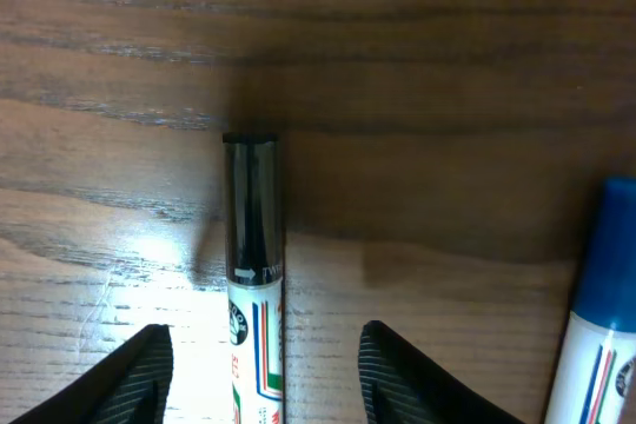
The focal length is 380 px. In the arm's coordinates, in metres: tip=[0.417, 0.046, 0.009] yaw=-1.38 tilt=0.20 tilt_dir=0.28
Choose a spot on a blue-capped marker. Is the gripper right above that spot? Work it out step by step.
Blue-capped marker: pixel (604, 325)
Where the gripper would land: (262, 330)
Gap right in the image ≈ 0.090 m
Gap up in the image ≈ 0.004 m
Image right, in the arm's axes = (cos(yaw), sin(yaw)) = (cos(-1.38), sin(-1.38)) = (0.190, -0.982)
Image up, in the arm's axes = (-sin(yaw), cos(yaw)) = (0.982, 0.190)
Move = gap right × image right + gap up × image up = 0.090 × (0.190, -0.982) + 0.004 × (0.982, 0.190) = (0.021, -0.088) m
Target = tip + move = (0.417, 0.046) + (0.021, -0.088) = (0.438, -0.042) m
Length of the move = √(0.021² + (-0.088)²) = 0.090 m
Lined up (within 0.02 m)? 0.090 ≥ 0.02, so no
